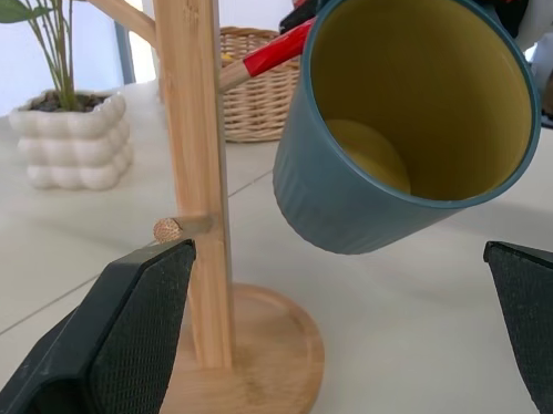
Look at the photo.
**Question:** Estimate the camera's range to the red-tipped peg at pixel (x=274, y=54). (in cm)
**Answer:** The camera is 17 cm from the red-tipped peg at pixel (x=274, y=54).

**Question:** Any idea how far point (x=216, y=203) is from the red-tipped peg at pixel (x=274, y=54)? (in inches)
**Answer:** I'd say 3 in.

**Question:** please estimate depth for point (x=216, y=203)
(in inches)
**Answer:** Somewhere near 8 in.

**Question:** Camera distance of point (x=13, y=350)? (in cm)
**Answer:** It's roughly 27 cm from the lens.

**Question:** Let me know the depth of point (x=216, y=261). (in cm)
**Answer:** The depth is 21 cm.

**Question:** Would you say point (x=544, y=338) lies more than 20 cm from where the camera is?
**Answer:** nope

